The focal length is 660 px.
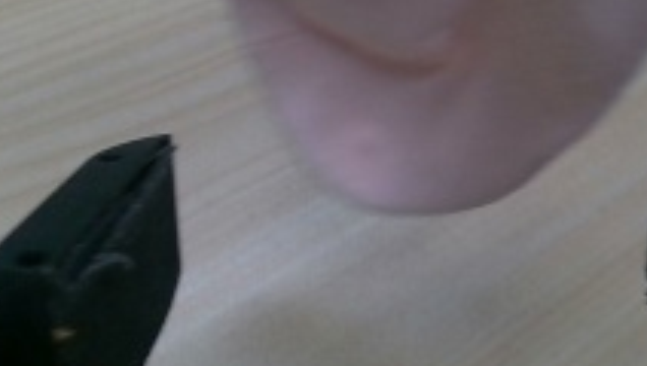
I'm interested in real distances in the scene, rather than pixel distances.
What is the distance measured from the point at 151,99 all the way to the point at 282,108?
0.040 metres

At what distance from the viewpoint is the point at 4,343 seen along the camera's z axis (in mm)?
70

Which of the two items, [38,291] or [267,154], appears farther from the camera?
[267,154]

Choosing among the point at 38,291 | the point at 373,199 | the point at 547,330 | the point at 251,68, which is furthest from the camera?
the point at 251,68

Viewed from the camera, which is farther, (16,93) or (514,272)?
(16,93)

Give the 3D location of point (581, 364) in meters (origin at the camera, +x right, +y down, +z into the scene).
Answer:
(0.063, 0.044, 0.162)

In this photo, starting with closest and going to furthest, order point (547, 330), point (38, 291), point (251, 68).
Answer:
1. point (38, 291)
2. point (547, 330)
3. point (251, 68)

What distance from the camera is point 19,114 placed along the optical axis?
19.8 cm

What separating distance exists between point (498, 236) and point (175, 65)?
11.4cm

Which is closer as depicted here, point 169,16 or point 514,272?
point 514,272

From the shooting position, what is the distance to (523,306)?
17.0 cm

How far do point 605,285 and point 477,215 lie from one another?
0.039m

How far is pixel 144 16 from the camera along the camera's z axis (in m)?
0.227

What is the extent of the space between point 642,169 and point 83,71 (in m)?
0.177

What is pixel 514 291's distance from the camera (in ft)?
0.568

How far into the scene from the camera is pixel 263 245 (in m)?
0.177

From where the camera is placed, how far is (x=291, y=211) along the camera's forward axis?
18.4cm

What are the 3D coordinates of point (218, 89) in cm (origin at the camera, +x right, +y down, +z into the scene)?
(-3.3, -3.0, 21.0)

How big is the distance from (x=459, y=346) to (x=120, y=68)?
0.133 meters

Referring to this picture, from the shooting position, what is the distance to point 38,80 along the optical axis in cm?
20.7

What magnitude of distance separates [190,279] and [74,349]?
0.099m

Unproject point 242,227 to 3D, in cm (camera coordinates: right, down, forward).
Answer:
(-2.1, 1.2, 18.0)

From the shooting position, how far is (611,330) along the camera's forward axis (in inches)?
6.61
